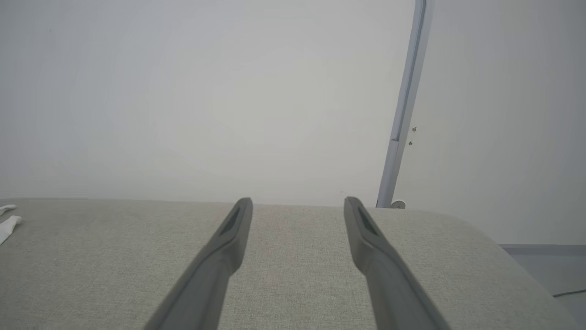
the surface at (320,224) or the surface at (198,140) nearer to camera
surface at (320,224)
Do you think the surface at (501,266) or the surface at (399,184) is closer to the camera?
surface at (501,266)
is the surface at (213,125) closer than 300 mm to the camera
No
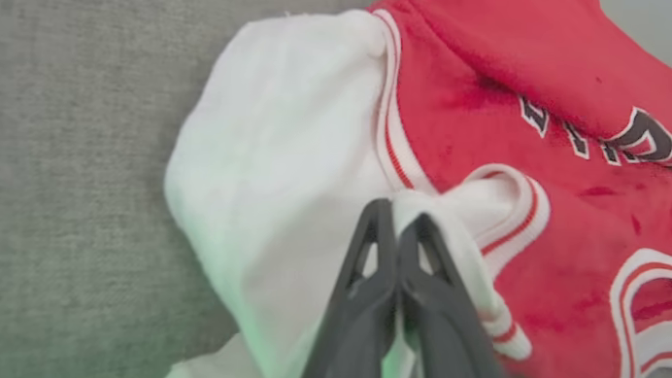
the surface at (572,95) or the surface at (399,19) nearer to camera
surface at (399,19)
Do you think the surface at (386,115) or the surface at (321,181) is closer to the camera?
surface at (321,181)
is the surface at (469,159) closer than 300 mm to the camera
Yes
